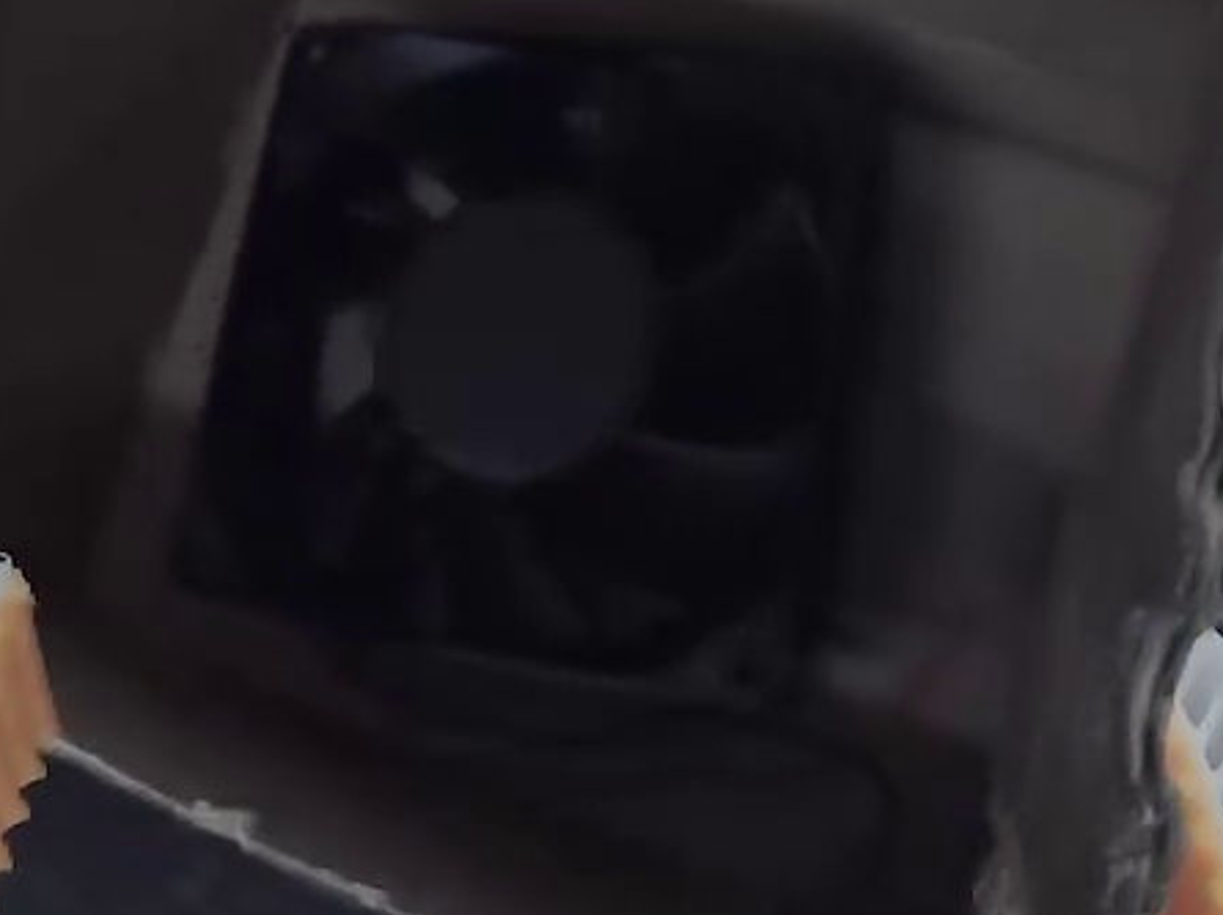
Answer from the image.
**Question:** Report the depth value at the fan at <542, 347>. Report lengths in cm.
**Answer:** Estimated at 21.5 cm.

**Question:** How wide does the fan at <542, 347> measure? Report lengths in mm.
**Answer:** 96 mm or so.

